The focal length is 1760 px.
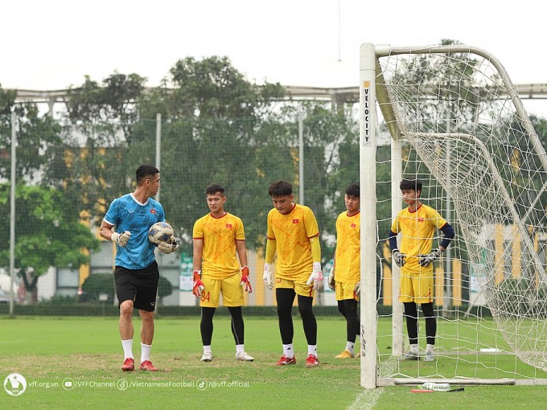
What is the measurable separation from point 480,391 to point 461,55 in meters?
3.02

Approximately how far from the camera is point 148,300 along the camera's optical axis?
17.7m

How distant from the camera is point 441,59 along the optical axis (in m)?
15.4

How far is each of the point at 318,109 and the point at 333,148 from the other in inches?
54.4

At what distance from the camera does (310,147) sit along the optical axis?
4697cm

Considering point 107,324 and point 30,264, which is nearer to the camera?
point 107,324

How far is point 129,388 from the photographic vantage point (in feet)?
46.3

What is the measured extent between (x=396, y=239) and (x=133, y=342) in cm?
590

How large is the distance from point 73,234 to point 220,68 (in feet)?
28.5

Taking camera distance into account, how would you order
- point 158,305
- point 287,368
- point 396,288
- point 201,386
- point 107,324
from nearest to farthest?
point 201,386
point 287,368
point 396,288
point 107,324
point 158,305

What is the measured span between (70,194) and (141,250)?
101 ft

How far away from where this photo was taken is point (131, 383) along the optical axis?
1477 centimetres

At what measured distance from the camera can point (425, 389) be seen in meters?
14.2

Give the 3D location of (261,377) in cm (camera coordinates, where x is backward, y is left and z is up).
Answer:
(-1602, 11, -157)

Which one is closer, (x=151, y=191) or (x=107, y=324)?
(x=151, y=191)

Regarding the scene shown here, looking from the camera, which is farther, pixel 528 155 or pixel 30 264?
pixel 30 264

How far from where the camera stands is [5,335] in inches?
1198

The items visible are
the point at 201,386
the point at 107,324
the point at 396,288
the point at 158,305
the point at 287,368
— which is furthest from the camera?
the point at 158,305

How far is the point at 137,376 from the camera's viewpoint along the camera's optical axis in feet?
52.4

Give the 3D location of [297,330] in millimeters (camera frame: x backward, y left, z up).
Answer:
(-33250, -448, -2363)

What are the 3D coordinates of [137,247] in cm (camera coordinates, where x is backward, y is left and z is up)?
(-1759, 135, -42)

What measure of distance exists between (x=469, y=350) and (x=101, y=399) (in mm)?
10785

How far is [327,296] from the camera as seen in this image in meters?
48.0
